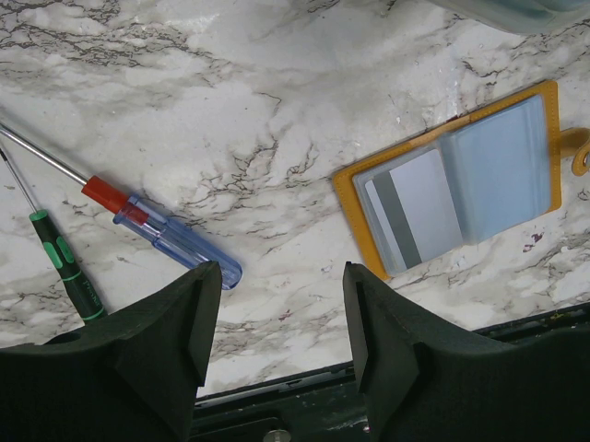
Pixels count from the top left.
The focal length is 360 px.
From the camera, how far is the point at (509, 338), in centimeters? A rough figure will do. It's 36 cm away.
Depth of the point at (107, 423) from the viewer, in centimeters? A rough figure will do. 6 cm.
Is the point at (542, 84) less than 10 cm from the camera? no
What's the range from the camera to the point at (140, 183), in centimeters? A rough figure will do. Depth: 24 cm.
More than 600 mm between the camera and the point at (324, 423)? no
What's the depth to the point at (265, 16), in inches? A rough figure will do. Estimated at 8 in.
